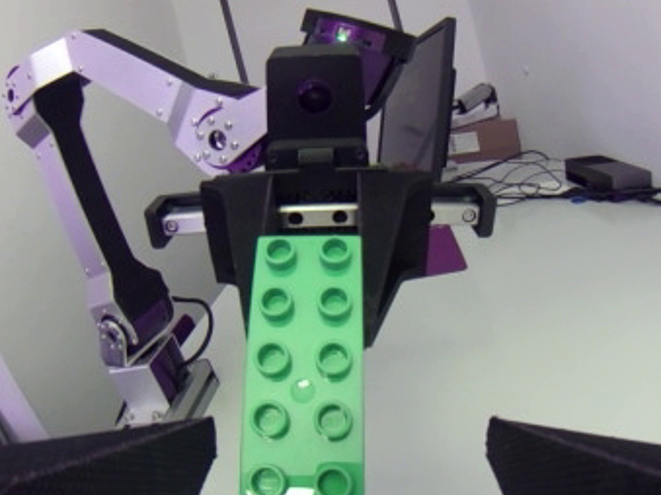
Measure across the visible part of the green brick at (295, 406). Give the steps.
Actual size ≈ 2.9 cm
Edges: (244, 406), (361, 406)
Size in the image = 361 - 244 = 117 px
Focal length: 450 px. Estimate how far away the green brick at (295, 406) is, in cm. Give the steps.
Distance from the camera = focal length · actual size / size in the image = 450 · 2.9 / 117 = 11.2 cm
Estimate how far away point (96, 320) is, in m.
0.387
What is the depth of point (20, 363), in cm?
107.7
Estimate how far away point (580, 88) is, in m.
1.148
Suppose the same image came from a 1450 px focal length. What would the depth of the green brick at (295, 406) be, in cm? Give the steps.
Distance from the camera = focal length · actual size / size in the image = 1450 · 2.9 / 117 = 35.9 cm
